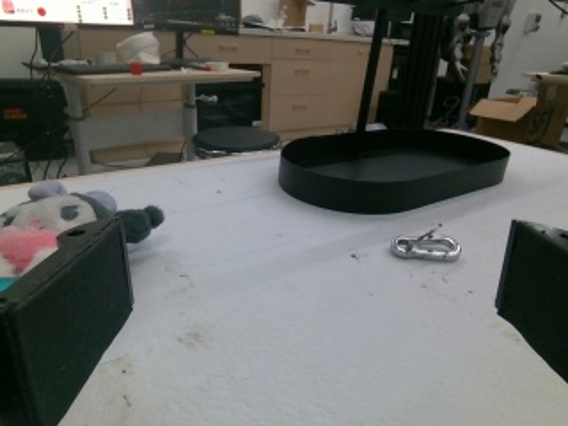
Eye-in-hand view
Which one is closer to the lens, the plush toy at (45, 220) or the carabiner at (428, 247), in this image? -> The plush toy
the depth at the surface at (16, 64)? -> 245.7 centimeters
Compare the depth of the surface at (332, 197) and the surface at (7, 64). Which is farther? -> The surface at (7, 64)
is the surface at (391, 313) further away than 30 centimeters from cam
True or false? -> False
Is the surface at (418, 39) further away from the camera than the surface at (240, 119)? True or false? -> False
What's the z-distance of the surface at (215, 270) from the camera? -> 24.0 centimeters
